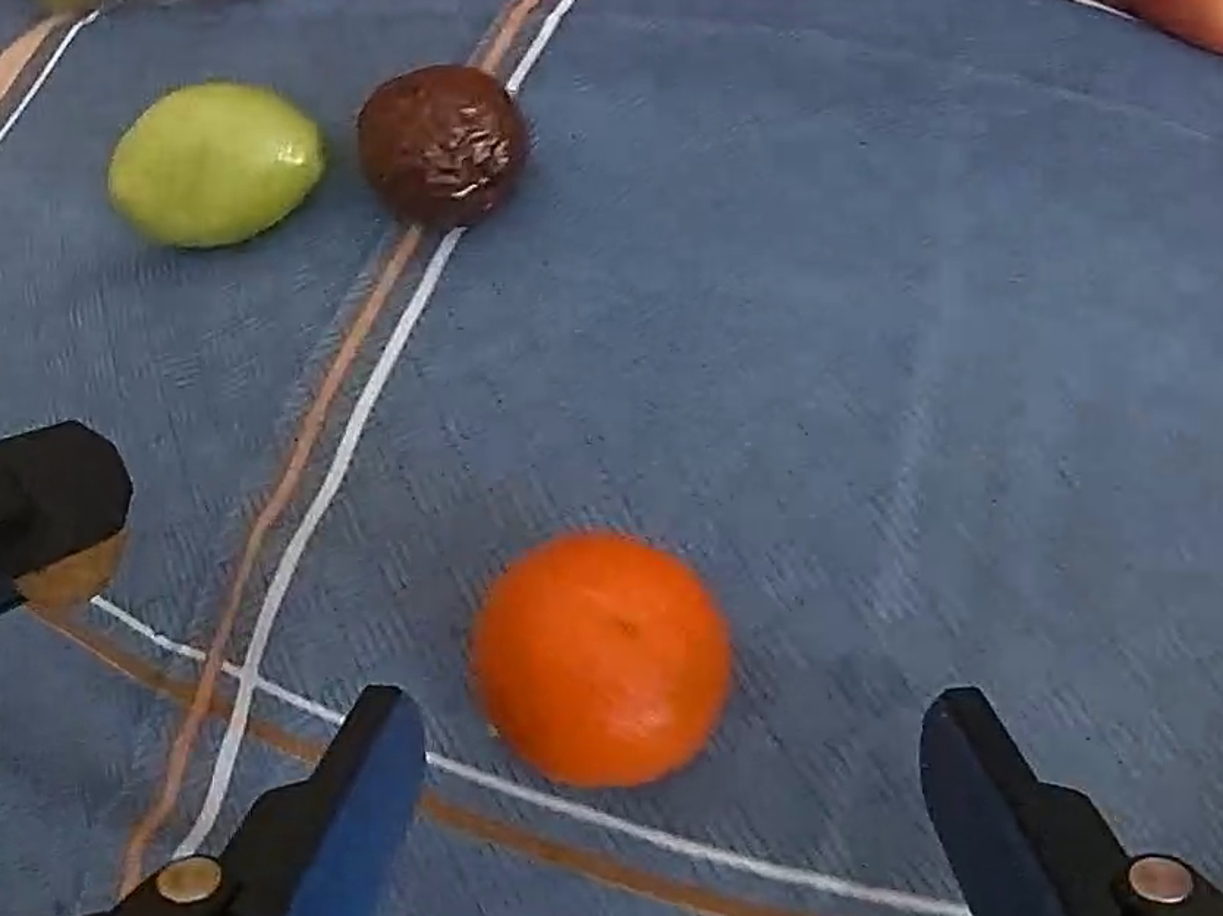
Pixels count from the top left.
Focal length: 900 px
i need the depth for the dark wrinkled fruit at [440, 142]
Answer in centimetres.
16.6 centimetres

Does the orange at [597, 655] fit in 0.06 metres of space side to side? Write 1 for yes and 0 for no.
1

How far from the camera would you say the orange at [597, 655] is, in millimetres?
114 millimetres

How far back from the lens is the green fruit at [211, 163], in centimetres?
16.8 centimetres

